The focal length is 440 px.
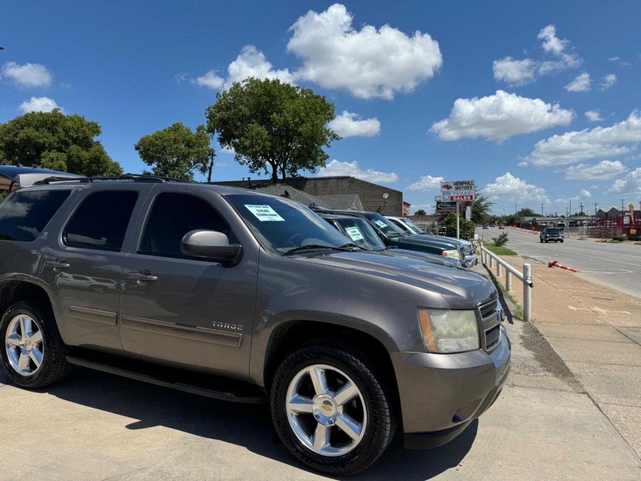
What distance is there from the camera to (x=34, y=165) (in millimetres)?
41719

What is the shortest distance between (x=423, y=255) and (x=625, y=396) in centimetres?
231

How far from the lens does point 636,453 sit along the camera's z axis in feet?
10.3

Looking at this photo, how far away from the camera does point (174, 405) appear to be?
3.89m

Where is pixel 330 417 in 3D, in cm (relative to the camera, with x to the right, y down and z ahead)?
(7, 112, 279)

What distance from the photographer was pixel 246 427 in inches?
138

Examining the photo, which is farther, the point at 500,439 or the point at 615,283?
the point at 615,283

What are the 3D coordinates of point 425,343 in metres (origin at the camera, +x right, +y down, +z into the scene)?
(0.61, 0.60, 2.57)

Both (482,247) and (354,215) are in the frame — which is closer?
(354,215)

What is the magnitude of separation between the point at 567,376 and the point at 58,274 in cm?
516

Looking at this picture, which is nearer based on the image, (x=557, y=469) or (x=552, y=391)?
(x=557, y=469)

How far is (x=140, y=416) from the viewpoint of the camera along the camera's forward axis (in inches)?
145

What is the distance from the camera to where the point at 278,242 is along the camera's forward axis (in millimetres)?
3340

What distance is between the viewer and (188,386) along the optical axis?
315 cm

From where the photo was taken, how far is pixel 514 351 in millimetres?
5629

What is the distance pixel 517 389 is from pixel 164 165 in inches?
2147

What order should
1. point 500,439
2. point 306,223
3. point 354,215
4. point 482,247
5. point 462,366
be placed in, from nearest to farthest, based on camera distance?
point 462,366
point 500,439
point 306,223
point 354,215
point 482,247

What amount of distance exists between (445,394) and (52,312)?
348 centimetres

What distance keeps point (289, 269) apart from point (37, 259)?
2.57 meters

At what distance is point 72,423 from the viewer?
3.52 metres

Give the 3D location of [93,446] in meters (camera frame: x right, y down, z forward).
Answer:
(-1.60, 1.46, 3.13)

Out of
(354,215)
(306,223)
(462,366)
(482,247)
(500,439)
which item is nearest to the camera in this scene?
(462,366)

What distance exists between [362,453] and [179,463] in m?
1.22
